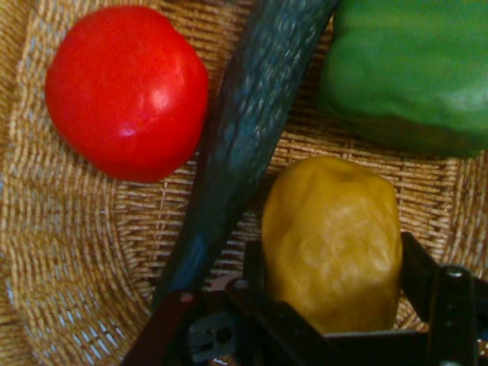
Plotting raw top-origin pixel (x, y) centers on a standard y-up chart, which point sits nearer the chart's top, the yellow pepper located at (333,239) or the green pepper located at (411,70)?
(1) the yellow pepper
(2) the green pepper
Answer: 1
A tool is carried from the green pepper located at (411,70) straight over to the dark cucumber. Does it head right or left in the picture?
(1) right
(2) left
Answer: 2
Would a leftward swipe starting at the green pepper located at (411,70), as seen by the camera, head toward the dark cucumber?
(1) no
(2) yes
Answer: 2
Which side of the yellow pepper located at (333,239), left or right in the camera view, faces away from the red tomato located at (126,92)?
(1) right
(2) left
Answer: 1
From the camera's view, to catch the yellow pepper located at (333,239) before it topples sideways into the red tomato located at (126,92), put the support on its left or right side?
(1) right
(2) left
Answer: 2
